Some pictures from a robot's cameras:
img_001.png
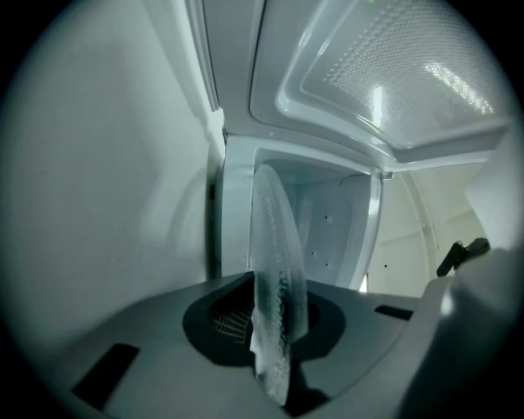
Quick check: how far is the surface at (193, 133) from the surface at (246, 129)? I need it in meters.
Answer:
approximately 0.043 metres
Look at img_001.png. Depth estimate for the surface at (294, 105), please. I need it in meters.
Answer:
approximately 0.068 metres
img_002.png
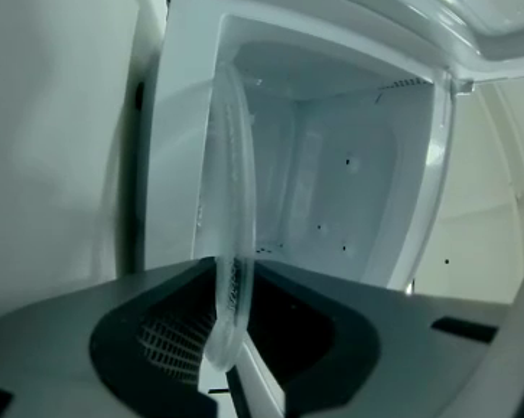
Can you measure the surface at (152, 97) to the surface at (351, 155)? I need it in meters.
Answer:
approximately 0.250 metres
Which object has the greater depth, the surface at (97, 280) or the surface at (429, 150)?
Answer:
the surface at (429, 150)
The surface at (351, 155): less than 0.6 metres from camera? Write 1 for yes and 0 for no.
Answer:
1
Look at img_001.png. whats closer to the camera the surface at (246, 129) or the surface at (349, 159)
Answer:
the surface at (246, 129)
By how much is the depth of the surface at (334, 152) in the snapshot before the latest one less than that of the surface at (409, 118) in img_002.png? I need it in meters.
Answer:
0.047 metres
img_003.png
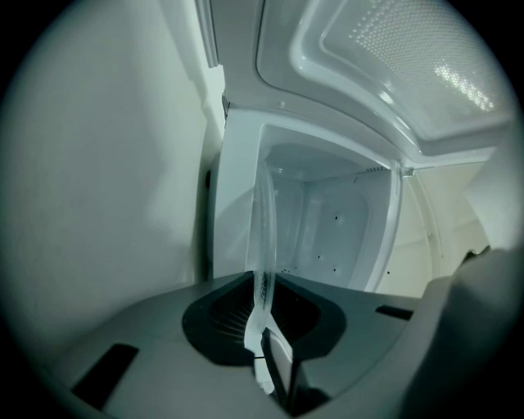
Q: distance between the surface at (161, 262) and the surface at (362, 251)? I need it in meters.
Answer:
approximately 0.238 metres
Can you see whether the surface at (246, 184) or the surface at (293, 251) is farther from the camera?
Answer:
the surface at (293, 251)
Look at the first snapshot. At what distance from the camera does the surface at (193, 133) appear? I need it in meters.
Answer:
approximately 0.080 metres
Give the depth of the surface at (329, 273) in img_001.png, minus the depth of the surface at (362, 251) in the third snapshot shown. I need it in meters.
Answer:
0.084 metres
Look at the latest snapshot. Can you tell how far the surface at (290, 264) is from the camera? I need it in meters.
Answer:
approximately 0.386 metres
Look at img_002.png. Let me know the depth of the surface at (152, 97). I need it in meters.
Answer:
approximately 0.091 metres
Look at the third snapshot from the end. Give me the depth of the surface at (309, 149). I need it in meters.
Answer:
approximately 0.119 metres
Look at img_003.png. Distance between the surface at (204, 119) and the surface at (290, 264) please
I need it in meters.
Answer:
approximately 0.425 metres
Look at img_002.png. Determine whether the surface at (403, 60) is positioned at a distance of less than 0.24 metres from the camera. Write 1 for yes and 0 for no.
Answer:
1
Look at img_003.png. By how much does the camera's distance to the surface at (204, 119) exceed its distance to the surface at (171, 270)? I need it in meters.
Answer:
approximately 0.023 metres
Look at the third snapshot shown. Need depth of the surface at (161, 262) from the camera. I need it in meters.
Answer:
approximately 0.056 metres
